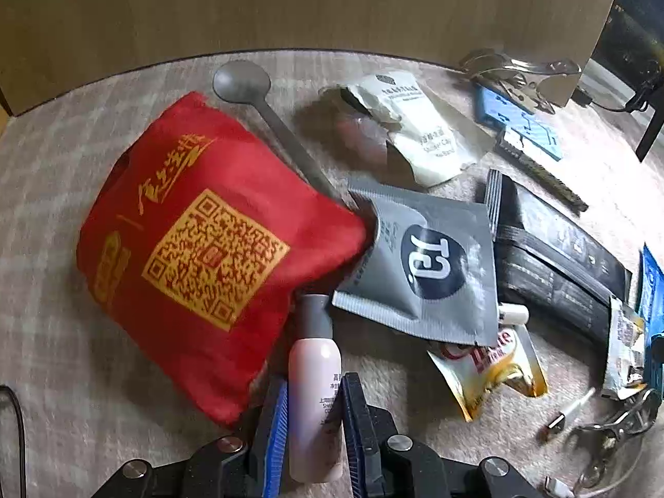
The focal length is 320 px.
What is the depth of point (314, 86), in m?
0.187
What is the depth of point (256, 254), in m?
0.115
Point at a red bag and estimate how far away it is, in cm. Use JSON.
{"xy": [201, 234], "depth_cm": 11.4}
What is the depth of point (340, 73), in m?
0.192
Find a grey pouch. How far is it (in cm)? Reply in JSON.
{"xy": [425, 279], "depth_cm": 13.0}
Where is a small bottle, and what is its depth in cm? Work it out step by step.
Pixel: (313, 356)
Edges: (288, 389), (338, 388)
Size in the image = sqrt((338 - 288)^2 + (389 - 388)^2) = 50 px
True size ≈ 1.8 cm
Distance from the camera = focal length * true size / size in the image = 320 * 1.8 / 50 = 11.5 cm
